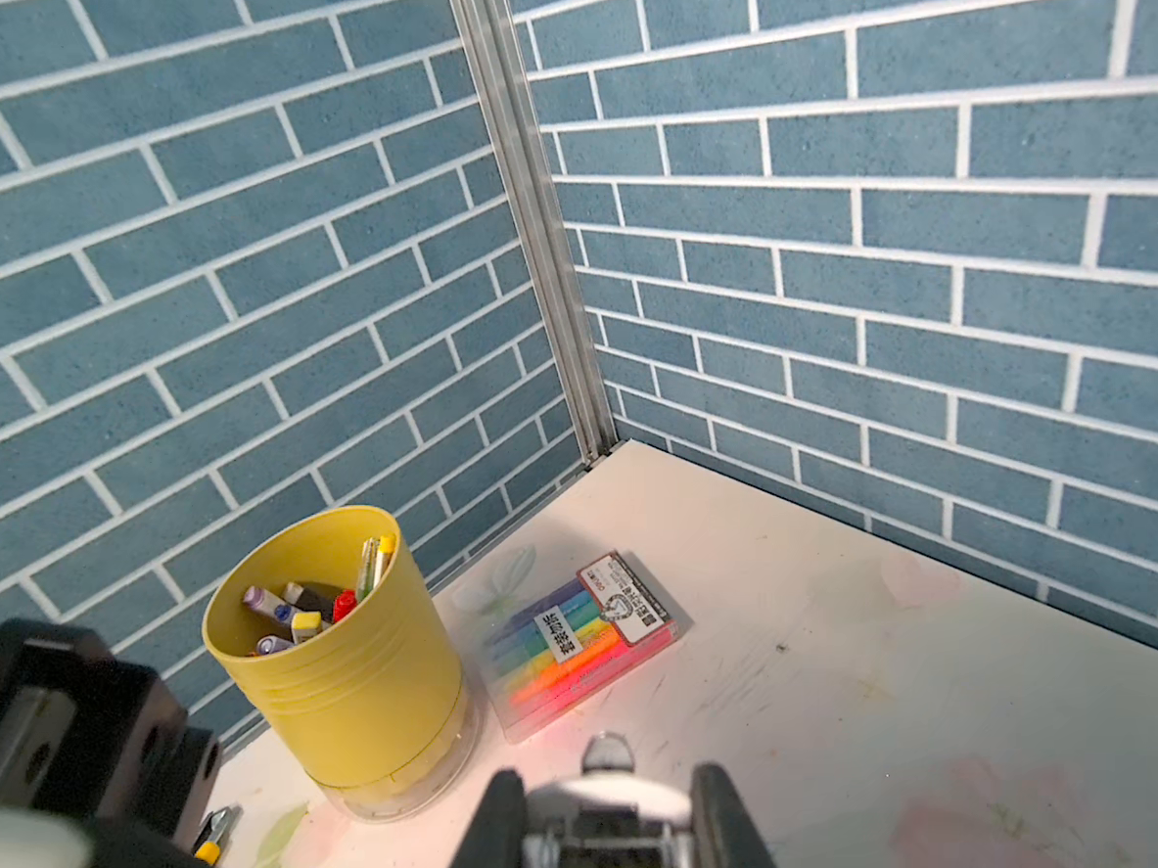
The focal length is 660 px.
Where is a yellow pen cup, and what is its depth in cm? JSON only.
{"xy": [364, 700], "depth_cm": 37.6}
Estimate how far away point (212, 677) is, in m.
0.544
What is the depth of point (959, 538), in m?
0.488
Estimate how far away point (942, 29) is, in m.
0.335
